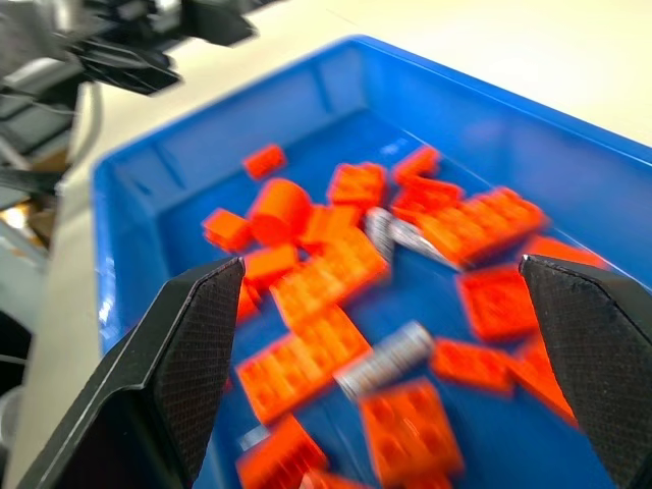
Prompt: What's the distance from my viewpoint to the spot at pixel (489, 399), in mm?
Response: About 159 mm.

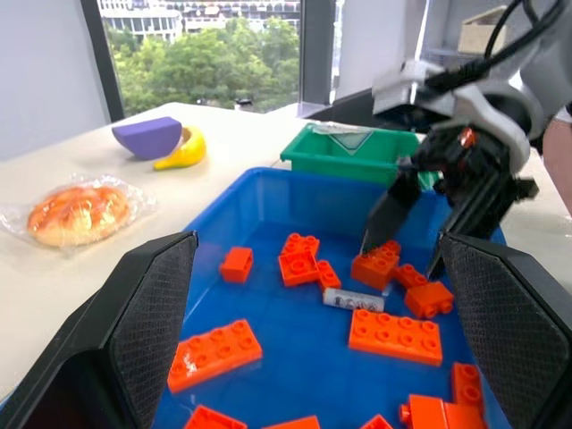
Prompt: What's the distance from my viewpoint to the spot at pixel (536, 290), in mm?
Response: About 66 mm.

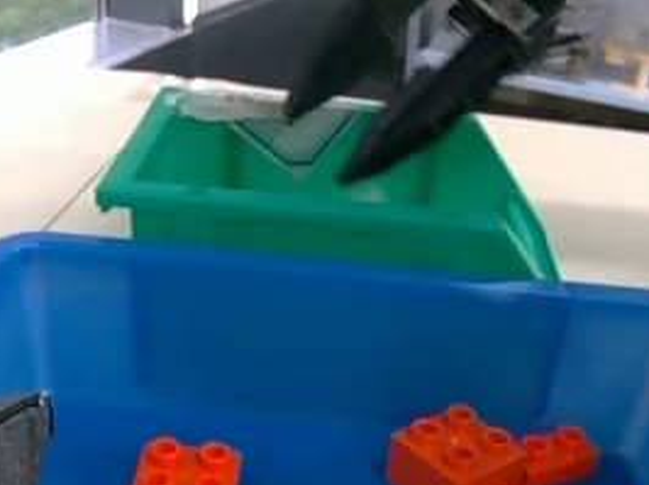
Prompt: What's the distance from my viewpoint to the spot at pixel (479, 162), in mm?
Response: About 407 mm.

